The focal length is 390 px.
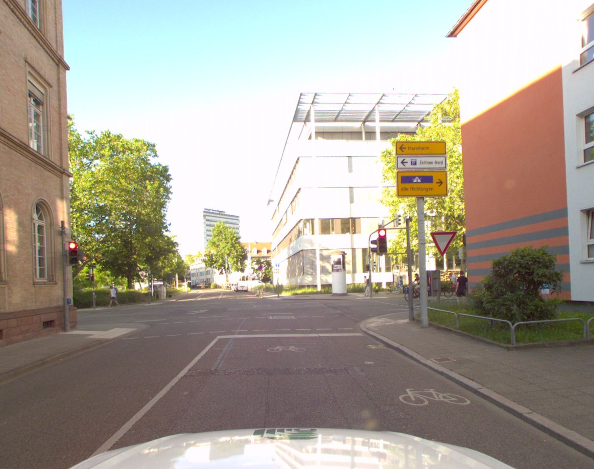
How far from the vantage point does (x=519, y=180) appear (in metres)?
14.5

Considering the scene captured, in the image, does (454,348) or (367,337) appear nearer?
(454,348)

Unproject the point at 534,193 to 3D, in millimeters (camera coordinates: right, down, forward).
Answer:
(8005, -1308, 13747)

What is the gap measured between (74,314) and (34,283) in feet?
9.36

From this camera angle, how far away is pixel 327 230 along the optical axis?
52.8m

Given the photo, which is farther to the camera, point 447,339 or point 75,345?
point 75,345

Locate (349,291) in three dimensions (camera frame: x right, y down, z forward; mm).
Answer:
(5425, 5892, 40051)

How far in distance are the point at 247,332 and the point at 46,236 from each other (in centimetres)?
810

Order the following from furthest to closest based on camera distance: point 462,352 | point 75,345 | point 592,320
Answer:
point 75,345 → point 592,320 → point 462,352

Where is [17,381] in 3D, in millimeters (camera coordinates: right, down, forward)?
(-5200, 2695, 6720)

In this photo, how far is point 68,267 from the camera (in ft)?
46.9

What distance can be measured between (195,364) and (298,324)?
678 cm

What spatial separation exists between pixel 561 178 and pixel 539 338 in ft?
22.7

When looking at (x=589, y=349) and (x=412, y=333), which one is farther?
(x=412, y=333)

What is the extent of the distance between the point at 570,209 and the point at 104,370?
1346 centimetres

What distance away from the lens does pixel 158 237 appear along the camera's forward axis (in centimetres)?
4441

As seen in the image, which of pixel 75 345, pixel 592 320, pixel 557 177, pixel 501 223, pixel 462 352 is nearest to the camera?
pixel 462 352

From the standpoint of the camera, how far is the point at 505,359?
6.75 m

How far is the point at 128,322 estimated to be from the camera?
17323 millimetres

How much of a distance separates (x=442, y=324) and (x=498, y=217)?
22.3ft

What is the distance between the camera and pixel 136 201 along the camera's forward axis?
107 ft

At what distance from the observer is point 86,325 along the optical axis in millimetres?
16480

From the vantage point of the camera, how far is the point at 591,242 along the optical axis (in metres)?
11.7
